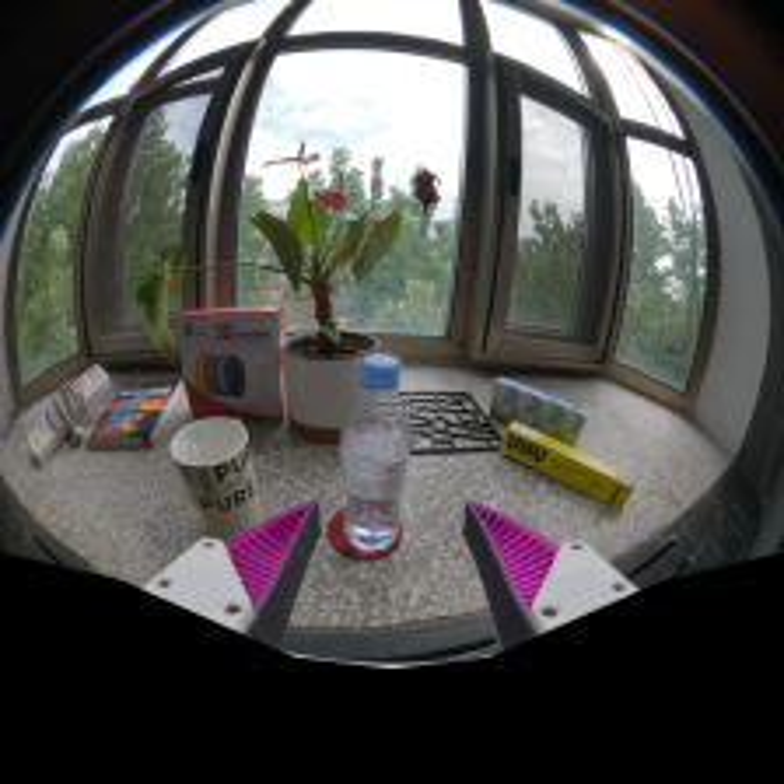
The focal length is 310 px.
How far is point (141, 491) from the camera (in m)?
0.320
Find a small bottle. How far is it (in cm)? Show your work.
Position in the image: (376, 432)
Opposite edges: (344, 453), (407, 453)
Span in pixels = 407 - 344 = 63 px
Real span ≈ 5.2 cm
Depth = focal length × real span / span in pixels = 310 × 5.2 / 63 = 25.6 cm
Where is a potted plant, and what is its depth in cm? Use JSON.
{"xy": [313, 246], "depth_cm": 47.8}
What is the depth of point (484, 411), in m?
0.654
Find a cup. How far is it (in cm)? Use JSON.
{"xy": [201, 442], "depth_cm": 29.3}
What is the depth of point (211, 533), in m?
0.281
